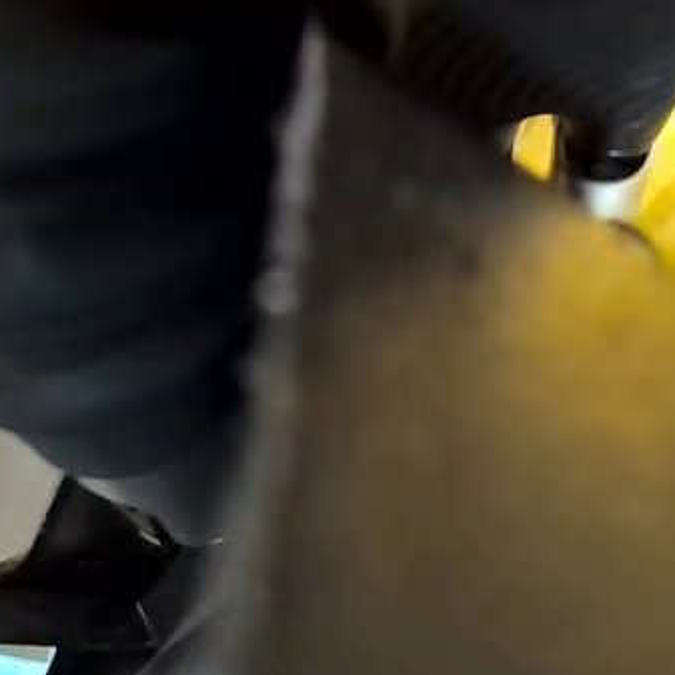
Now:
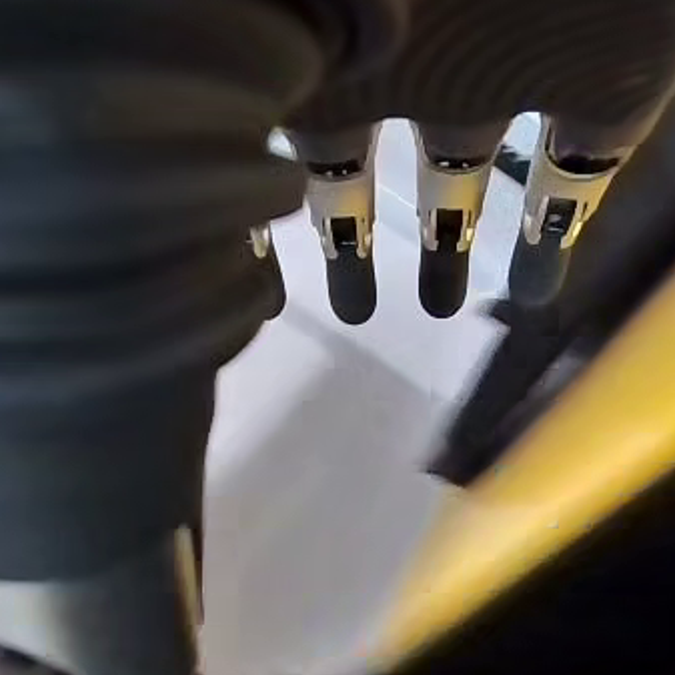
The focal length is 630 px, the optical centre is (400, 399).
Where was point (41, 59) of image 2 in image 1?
on the gripper
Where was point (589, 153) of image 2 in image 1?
on the gripper
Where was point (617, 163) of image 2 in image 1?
on the gripper
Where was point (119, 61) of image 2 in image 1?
on the gripper
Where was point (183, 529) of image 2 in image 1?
on the gripper
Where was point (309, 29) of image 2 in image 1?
on the gripper
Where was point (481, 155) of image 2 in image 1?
on the gripper
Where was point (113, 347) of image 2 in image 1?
on the gripper
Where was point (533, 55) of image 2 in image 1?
on the gripper
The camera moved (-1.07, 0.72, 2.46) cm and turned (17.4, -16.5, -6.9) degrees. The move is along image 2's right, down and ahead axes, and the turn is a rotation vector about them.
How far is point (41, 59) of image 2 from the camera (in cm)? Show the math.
In image 1: it moves with the camera, so can't triangulate
Estimated depth: about 4.2 cm
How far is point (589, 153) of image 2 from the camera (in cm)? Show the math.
In image 1: it moves with the camera, so can't triangulate
Estimated depth: about 11.5 cm
